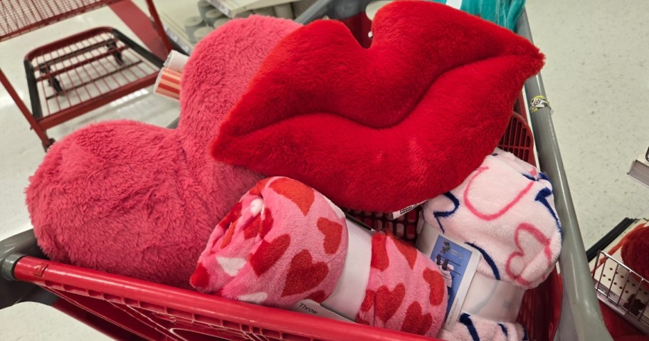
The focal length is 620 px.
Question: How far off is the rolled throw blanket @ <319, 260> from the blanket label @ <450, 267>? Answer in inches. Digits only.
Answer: 8.2

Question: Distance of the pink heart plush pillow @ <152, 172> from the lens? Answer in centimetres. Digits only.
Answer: 78.2

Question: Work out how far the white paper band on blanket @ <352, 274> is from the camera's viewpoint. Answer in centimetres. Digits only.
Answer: 74.5

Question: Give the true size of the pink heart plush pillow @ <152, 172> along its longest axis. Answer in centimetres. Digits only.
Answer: 41.2

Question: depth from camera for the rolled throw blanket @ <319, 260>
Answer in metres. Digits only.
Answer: 0.703

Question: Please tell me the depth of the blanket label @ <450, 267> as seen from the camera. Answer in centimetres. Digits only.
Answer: 81.7

